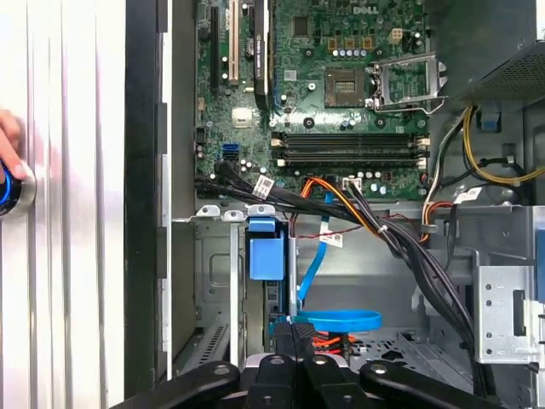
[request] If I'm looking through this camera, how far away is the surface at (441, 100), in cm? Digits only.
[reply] 33
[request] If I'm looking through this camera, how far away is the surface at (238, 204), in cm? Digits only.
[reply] 37
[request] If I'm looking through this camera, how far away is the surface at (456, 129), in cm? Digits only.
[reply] 34
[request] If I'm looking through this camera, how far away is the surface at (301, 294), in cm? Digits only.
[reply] 29
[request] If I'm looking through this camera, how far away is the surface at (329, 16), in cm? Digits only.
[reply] 36
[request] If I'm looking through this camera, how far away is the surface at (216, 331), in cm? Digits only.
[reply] 34
